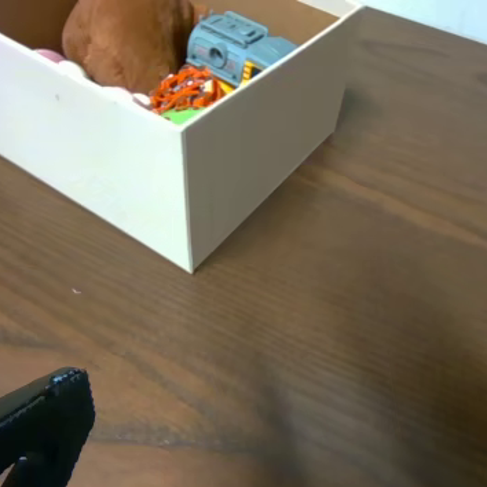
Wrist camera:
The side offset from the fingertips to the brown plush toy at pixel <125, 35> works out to 4.5 inches to the left.
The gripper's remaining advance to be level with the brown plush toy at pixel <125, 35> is 9.8 inches.
